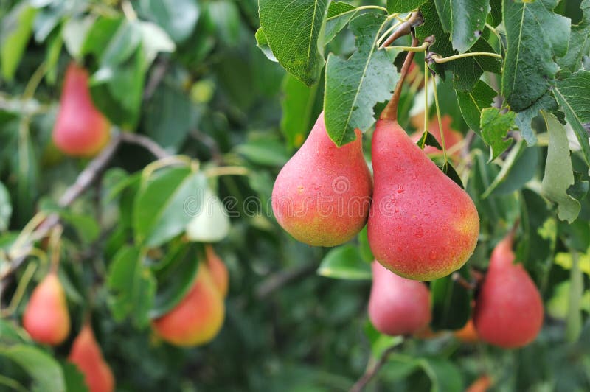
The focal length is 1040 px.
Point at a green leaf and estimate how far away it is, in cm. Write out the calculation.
Location: (358, 81)
Endpoints: (338, 144), (378, 15)
Span in the image = √((378 - 338)² + (144 - 15)²) = 135 px
True span ≈ 7.2 cm
Depth = focal length · true span / span in the image = 1040 · 7.2 / 135 = 55.5 cm
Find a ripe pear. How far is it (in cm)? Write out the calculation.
Location: (417, 211)
Endpoints: (380, 119), (442, 275)
Span in the image = √((442 - 380)² + (275 - 119)²) = 168 px
True span ≈ 9.0 cm
Depth = focal length · true span / span in the image = 1040 · 9.0 / 168 = 55.7 cm
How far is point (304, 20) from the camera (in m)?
0.56
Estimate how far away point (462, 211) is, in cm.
55.4
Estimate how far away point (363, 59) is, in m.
0.56
